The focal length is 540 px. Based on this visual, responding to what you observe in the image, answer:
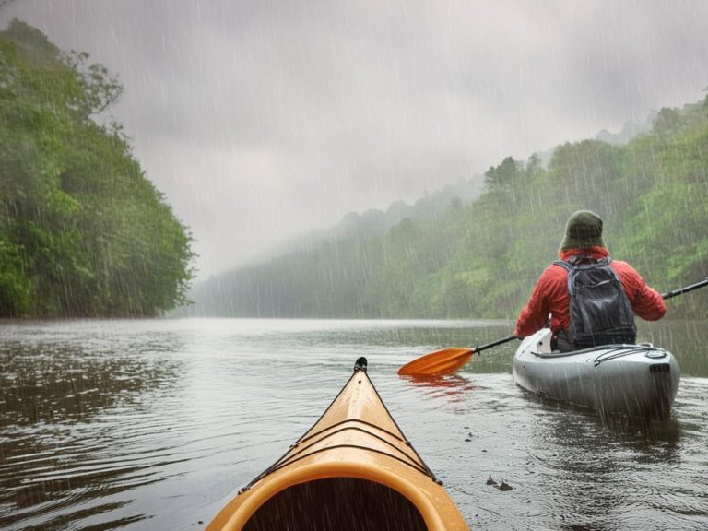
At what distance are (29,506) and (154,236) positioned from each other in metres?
42.4

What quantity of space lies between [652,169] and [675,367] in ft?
156

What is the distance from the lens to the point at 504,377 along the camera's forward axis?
8.19 m

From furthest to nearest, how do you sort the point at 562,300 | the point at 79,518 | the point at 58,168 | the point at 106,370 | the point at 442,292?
the point at 442,292
the point at 58,168
the point at 106,370
the point at 562,300
the point at 79,518

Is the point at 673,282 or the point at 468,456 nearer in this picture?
the point at 468,456

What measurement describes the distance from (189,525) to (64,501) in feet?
2.75

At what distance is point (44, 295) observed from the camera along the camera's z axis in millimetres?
33288

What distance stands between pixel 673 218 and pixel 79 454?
3515 centimetres

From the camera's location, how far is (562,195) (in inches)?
2124

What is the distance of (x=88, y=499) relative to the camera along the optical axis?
3.05m

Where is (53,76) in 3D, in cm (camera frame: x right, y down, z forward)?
(-1417, -893, 2660)

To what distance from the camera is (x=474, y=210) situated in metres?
74.8

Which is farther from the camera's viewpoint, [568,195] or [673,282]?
[568,195]

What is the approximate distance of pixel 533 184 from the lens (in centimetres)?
6073

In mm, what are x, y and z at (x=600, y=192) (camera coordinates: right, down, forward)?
(23981, -7120, 50422)

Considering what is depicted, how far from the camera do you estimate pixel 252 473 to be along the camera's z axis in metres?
3.55

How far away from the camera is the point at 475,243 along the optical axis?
69.5 m

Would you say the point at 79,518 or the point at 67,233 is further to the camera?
the point at 67,233

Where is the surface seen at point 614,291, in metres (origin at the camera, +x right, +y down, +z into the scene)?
(2.52, 0.25, 5.01)

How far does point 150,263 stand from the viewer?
44.2m

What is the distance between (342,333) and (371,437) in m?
25.1

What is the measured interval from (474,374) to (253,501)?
761 cm

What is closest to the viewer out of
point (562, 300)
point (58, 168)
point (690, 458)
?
point (690, 458)
